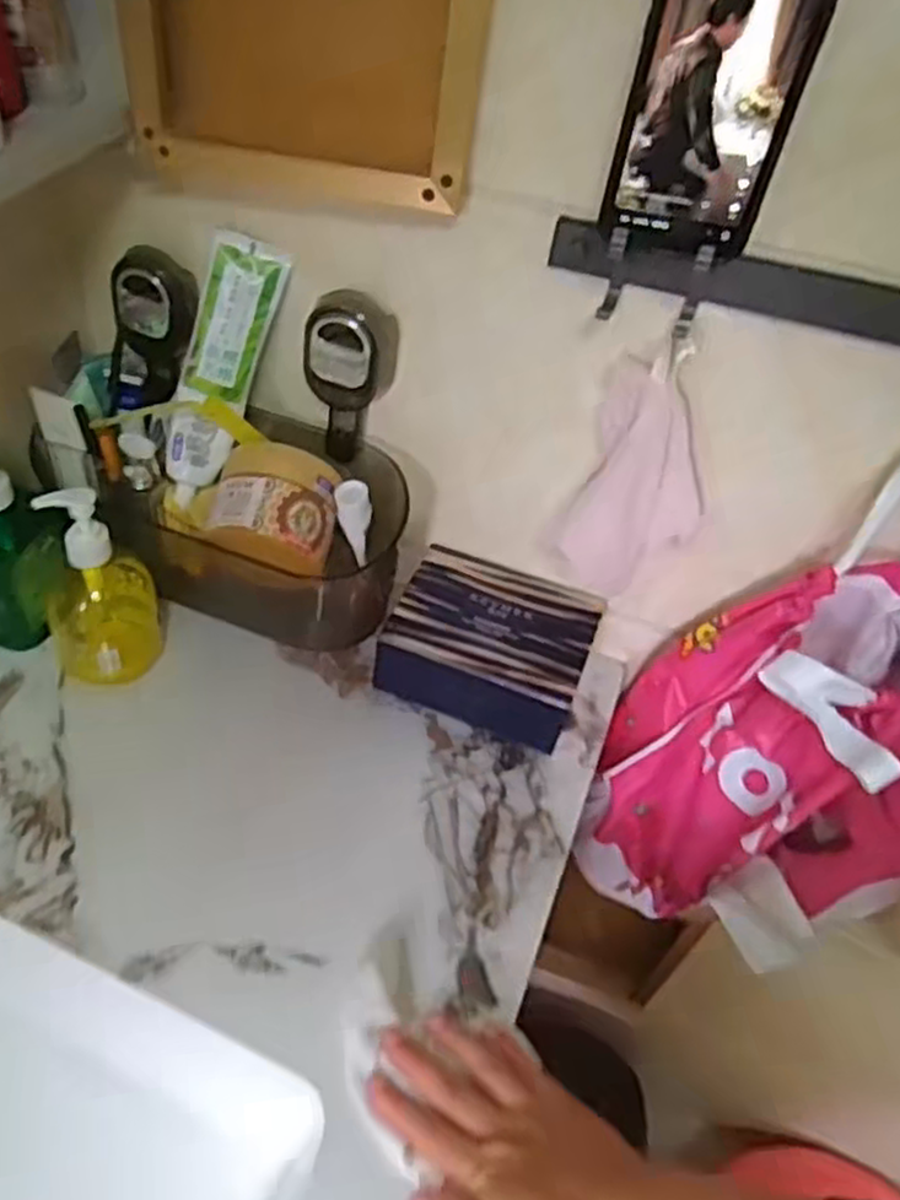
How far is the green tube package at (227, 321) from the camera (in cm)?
64.9
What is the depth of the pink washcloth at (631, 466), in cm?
58.7
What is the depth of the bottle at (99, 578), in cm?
68.0
